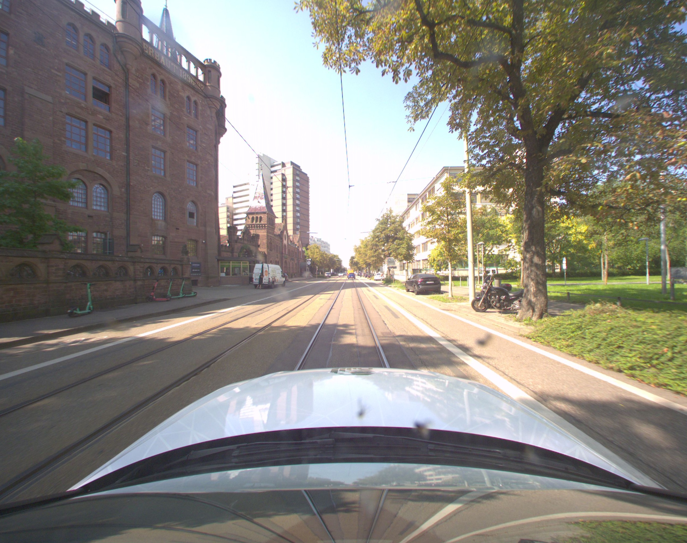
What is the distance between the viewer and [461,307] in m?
11.3

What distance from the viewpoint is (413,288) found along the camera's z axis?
18.9m

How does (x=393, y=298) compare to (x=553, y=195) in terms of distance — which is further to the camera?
(x=393, y=298)

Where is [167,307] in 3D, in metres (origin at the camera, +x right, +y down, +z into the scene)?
(-8.43, 1.72, 11.96)

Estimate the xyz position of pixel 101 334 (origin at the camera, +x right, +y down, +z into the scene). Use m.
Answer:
(-6.86, 1.77, 7.16)

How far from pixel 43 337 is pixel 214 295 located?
1261 centimetres

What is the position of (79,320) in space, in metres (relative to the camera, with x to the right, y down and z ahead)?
(-8.93, 1.64, 8.53)

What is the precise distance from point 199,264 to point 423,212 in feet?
72.6

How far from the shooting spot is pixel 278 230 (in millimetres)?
54851

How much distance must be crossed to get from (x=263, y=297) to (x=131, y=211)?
13488 millimetres

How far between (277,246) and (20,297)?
44.4 m

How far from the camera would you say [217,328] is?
727 cm

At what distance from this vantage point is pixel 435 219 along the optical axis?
15035mm

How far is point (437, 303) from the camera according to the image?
13.2 metres

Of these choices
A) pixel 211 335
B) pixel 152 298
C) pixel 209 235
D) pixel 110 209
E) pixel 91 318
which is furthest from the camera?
pixel 209 235

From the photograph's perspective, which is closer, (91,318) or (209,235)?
(91,318)

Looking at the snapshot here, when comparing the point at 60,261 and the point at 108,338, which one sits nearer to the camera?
the point at 108,338

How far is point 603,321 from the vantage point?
5.06 meters

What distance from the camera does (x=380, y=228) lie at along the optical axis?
3571 centimetres

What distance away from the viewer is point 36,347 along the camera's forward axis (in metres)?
5.92

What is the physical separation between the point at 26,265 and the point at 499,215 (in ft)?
102

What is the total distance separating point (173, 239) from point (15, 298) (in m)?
16.8

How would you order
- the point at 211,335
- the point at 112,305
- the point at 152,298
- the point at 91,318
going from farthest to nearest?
the point at 152,298
the point at 112,305
the point at 91,318
the point at 211,335
